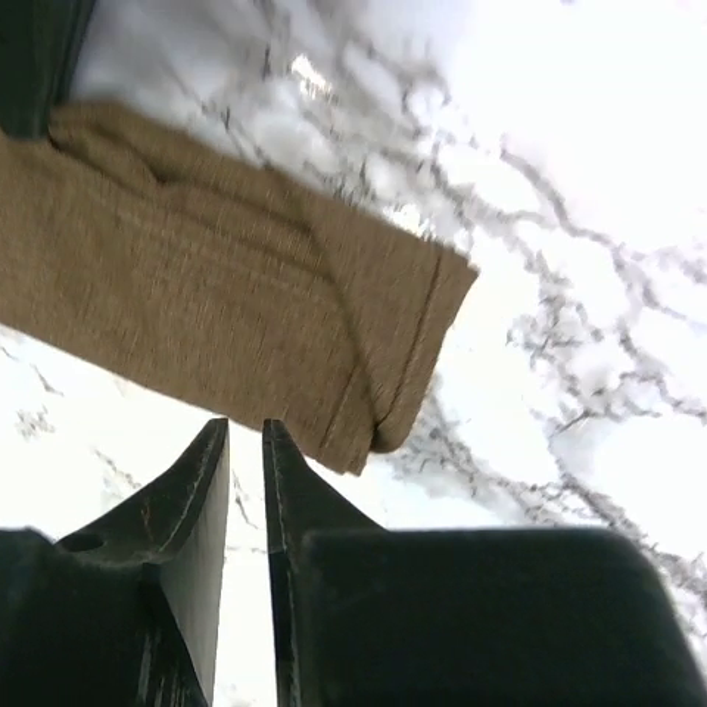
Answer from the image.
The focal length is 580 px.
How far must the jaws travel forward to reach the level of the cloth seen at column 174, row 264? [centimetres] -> 7.4
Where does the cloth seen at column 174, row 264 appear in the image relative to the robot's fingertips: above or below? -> above
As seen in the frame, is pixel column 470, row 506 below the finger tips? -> yes
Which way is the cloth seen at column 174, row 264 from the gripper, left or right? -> left
